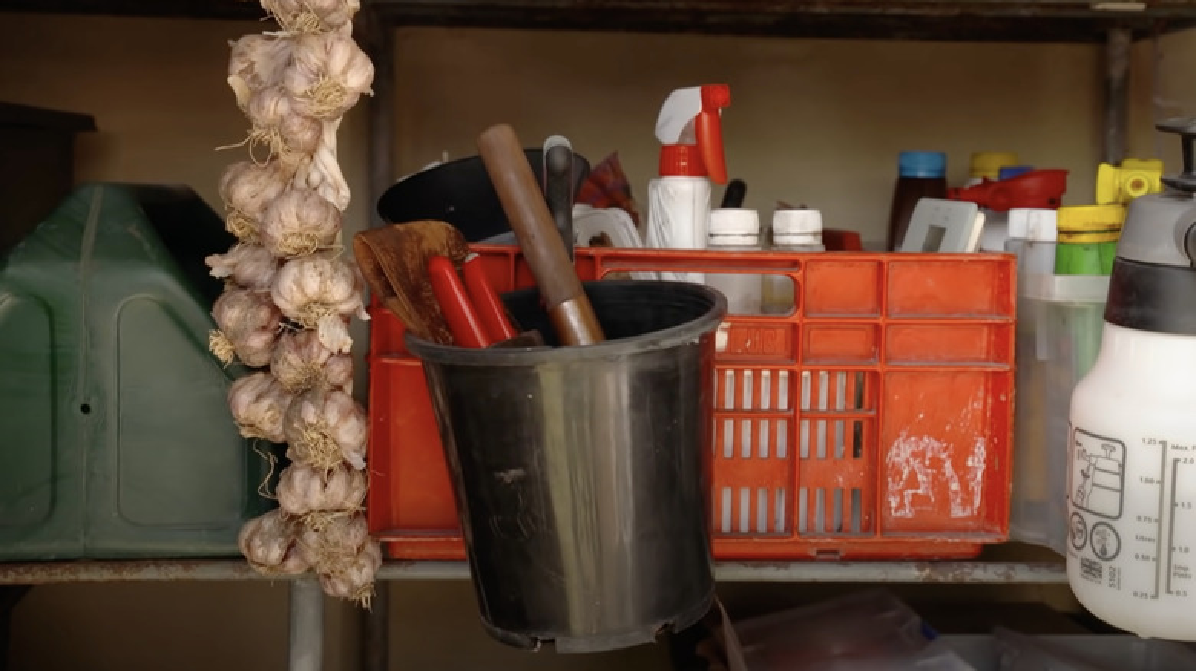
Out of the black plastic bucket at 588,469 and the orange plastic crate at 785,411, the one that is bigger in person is the orange plastic crate.
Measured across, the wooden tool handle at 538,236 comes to 0.03 m.
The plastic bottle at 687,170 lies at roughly 1.30 m from the camera.
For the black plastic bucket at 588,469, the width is 0.18 m.
